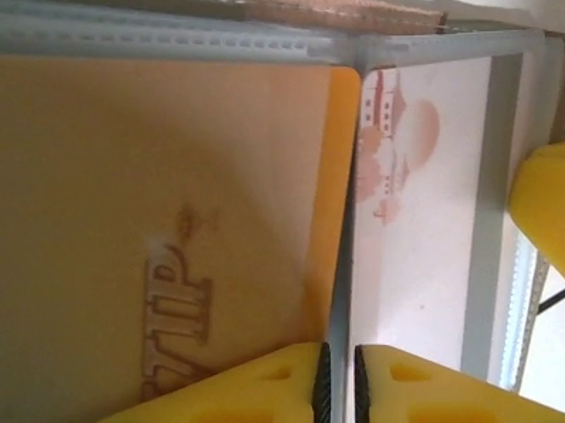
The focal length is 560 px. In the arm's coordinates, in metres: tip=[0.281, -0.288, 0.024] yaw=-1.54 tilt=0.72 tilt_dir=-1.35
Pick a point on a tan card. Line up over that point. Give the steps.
Tan card: pixel (127, 247)
Where the gripper would land: (327, 357)
Gap right in the image: about -0.031 m
Gap up in the image: about 0.032 m
Image right, in the arm's axes = (cos(yaw), sin(yaw)) = (cos(-1.54), sin(-1.54)) = (0.031, -1.000)
Image up, in the arm's axes = (-sin(yaw), cos(yaw)) = (1.000, 0.031)
Move = gap right * image right + gap up * image up = -0.031 * (0.031, -1.000) + 0.032 * (1.000, 0.031) = (0.031, 0.032) m
Target = tip + move = (0.281, -0.288) + (0.031, 0.032) = (0.312, -0.256) m
Distance to move = sqrt(0.031^2 + 0.032^2) = 0.045 m
Lined up to begin with (within 0.02 m)? 0.045 >= 0.02, so no
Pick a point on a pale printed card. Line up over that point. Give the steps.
Pale printed card: pixel (430, 233)
Where the gripper would land: (327, 357)
Gap right in the image: about 0.026 m
Gap up in the image: about 0.015 m
Image right, in the arm's axes = (cos(yaw), sin(yaw)) = (cos(-1.54), sin(-1.54)) = (0.031, -1.000)
Image up, in the arm's axes = (-sin(yaw), cos(yaw)) = (1.000, 0.031)
Move = gap right * image right + gap up * image up = 0.026 * (0.031, -1.000) + 0.015 * (1.000, 0.031) = (0.016, -0.026) m
Target = tip + move = (0.281, -0.288) + (0.016, -0.026) = (0.297, -0.314) m
Distance to move = sqrt(0.016^2 + (-0.026)^2) = 0.031 m
Lined up to begin with (within 0.02 m)? 0.031 >= 0.02, so no
